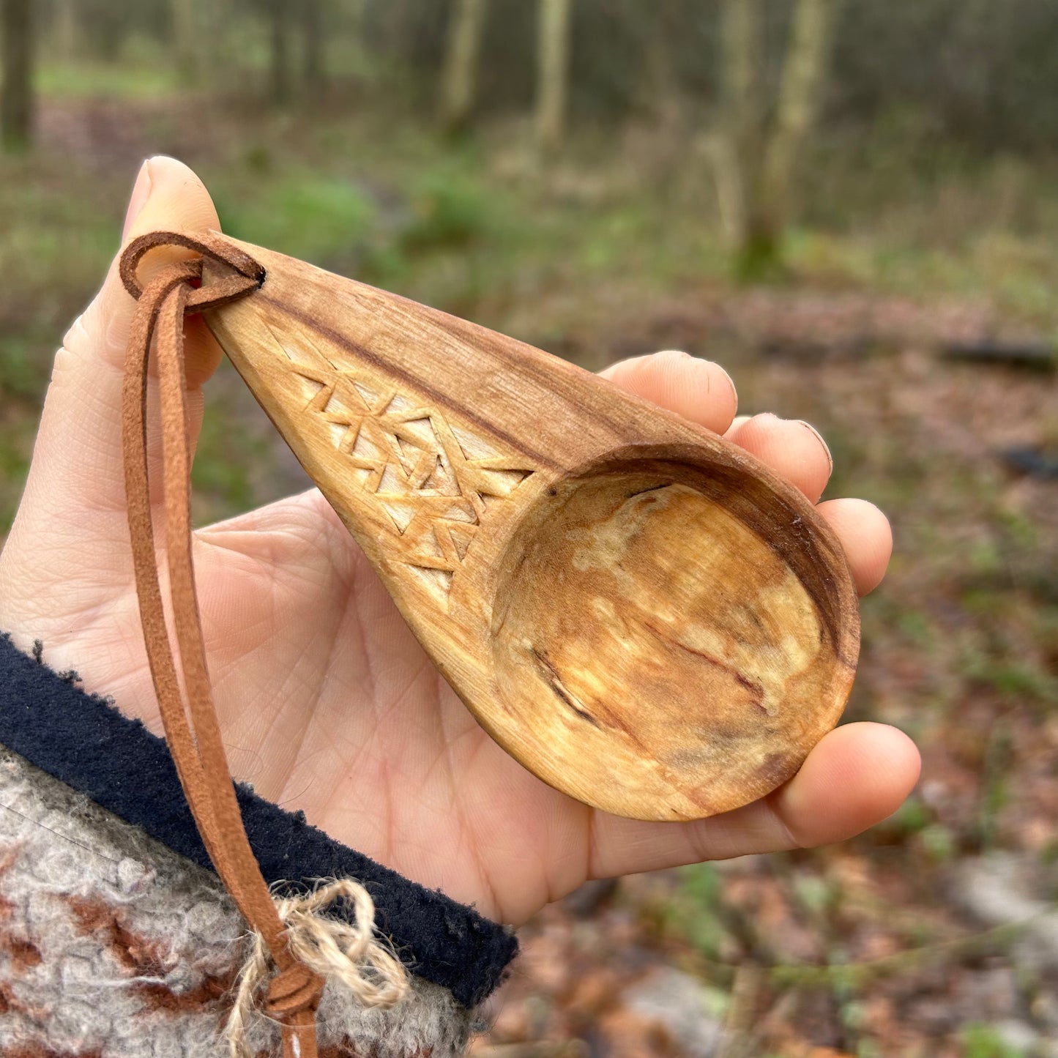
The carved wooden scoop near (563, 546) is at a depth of 23 centimeters.
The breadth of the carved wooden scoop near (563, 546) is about 5 centimeters.
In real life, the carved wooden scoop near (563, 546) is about 12 centimeters long.
